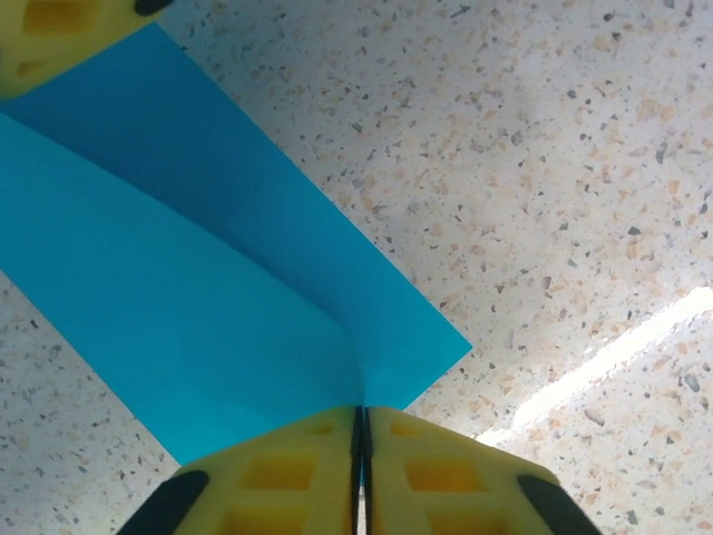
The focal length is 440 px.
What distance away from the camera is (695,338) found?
115 millimetres

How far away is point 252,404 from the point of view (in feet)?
0.451

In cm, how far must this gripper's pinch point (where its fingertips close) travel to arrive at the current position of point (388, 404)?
3.8

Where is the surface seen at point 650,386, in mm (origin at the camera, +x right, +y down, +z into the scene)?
(80, 33, 118)

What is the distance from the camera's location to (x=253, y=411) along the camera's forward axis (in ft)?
0.451

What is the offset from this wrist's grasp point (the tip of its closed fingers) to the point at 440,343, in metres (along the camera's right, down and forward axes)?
(0.023, -0.012, 0.033)

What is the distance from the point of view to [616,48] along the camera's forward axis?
113 mm

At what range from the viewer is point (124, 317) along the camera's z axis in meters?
0.142

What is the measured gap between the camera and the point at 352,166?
12.7cm

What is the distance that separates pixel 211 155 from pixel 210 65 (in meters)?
0.027

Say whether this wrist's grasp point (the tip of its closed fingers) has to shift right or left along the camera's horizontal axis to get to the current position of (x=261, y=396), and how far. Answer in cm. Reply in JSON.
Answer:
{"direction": "left", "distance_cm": 3.1}

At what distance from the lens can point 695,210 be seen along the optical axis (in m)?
0.113

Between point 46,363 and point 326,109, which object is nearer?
point 326,109

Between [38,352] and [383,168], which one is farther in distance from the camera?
[38,352]

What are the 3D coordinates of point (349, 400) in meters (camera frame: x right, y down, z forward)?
(-0.002, 0.041, 0.132)

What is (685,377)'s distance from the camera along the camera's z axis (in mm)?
116

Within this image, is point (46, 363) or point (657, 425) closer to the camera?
point (657, 425)

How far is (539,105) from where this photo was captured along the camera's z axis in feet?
0.384

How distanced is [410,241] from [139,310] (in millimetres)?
90

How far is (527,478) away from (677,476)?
9.0 cm

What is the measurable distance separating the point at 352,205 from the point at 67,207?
0.095 m

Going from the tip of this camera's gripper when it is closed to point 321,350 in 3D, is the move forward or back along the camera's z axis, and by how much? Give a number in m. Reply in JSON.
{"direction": "forward", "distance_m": 0.039}

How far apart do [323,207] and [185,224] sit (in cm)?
4.5

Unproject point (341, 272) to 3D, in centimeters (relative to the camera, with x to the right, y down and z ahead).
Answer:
(-0.4, 0.2, 12.9)

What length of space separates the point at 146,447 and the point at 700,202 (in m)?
0.181
